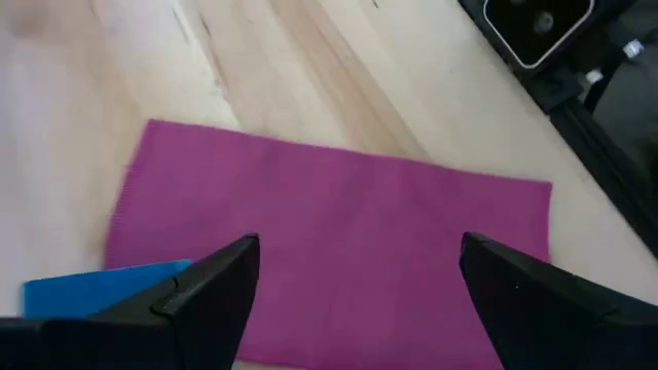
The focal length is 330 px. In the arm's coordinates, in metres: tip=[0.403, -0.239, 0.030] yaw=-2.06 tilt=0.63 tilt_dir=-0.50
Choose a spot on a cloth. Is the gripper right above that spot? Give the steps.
Cloth: pixel (360, 217)
Spot straight below the gripper: (354, 255)
Error right in the image ~ 0.003 m
Error up in the image ~ 0.016 m
Image right, in the arm's axes = (cos(yaw), sin(yaw)) = (cos(-2.06), sin(-2.06)) = (-0.470, -0.883)
Image up, in the arm's axes = (-sin(yaw), cos(yaw)) = (0.883, -0.470)
Move = error right * image right + error up * image up = 0.003 * (-0.470, -0.883) + 0.016 * (0.883, -0.470) = (0.013, -0.010) m
New position = tip + move = (0.403, -0.239) + (0.013, -0.010) = (0.416, -0.249) m
Distance to move = sqrt(0.013**2 + (-0.010)**2) = 0.016 m
Lined up (within 0.02 m)? 0.016 < 0.02, so yes
